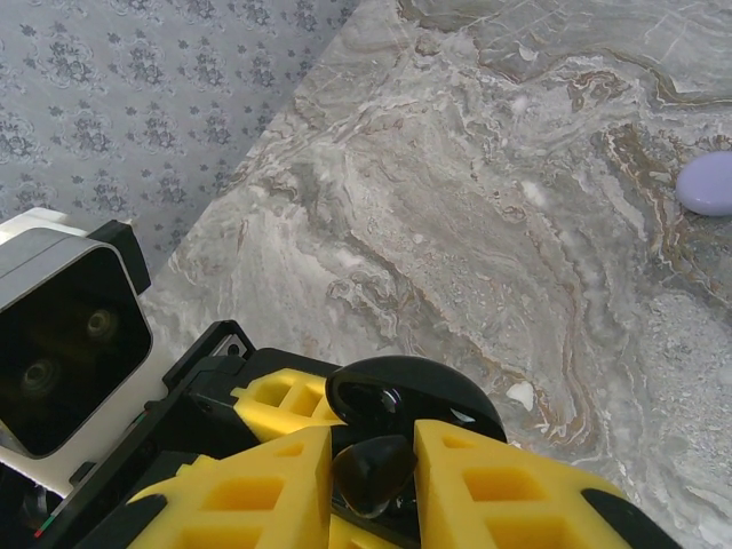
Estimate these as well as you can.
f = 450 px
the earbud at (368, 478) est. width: 16 mm.
